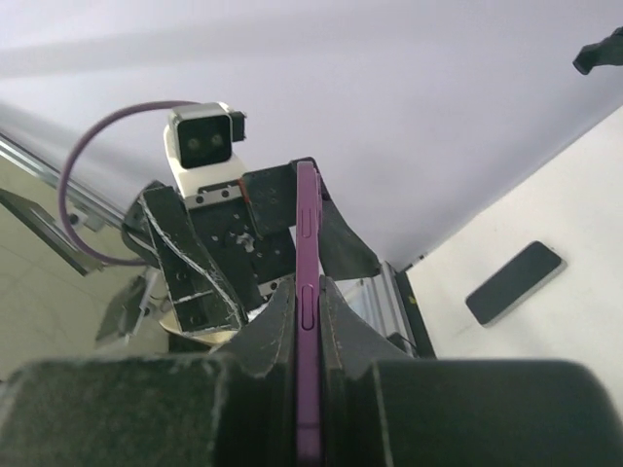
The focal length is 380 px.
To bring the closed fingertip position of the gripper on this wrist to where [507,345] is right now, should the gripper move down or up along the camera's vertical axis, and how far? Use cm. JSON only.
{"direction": "down", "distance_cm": 13.0}

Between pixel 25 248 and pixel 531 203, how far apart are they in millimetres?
3084

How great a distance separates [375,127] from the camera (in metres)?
0.707

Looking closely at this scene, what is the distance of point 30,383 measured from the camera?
1.30 inches

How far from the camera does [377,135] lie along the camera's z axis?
2.346ft

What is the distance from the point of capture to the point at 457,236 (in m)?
0.732

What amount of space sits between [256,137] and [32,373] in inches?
28.28

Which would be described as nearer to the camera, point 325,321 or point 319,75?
point 325,321

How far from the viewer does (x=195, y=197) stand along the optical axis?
0.278 meters

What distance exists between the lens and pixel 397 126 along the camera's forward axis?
0.706 metres

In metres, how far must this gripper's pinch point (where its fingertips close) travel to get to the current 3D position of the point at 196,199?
0.162

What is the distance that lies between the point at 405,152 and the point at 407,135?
3.2 cm

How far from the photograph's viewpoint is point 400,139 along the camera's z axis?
2.360 feet

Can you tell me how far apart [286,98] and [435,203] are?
1.210 ft

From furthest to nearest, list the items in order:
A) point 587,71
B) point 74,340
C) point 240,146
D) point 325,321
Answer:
point 74,340
point 240,146
point 587,71
point 325,321

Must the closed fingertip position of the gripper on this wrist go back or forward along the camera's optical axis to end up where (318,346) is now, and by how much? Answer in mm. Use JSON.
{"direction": "back", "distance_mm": 48}

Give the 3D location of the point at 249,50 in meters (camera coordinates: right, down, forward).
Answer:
(-0.106, -0.318, 0.637)

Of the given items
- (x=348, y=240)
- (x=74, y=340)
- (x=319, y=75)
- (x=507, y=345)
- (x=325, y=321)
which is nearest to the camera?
(x=325, y=321)

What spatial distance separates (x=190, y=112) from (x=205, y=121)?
12mm

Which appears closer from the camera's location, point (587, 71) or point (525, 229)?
point (587, 71)

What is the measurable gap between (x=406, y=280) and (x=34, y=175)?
29.75 inches

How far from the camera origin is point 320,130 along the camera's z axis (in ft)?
2.333

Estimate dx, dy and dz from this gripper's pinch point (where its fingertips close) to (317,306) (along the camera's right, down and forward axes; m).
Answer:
(0.003, 0.003, -0.038)

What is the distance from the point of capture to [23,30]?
2.045 feet

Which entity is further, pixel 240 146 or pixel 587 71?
pixel 240 146

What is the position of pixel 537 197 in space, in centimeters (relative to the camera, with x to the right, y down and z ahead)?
(37.8, -6.8, 63.3)

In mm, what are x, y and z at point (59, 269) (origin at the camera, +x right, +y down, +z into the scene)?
(-1815, 220, 2701)
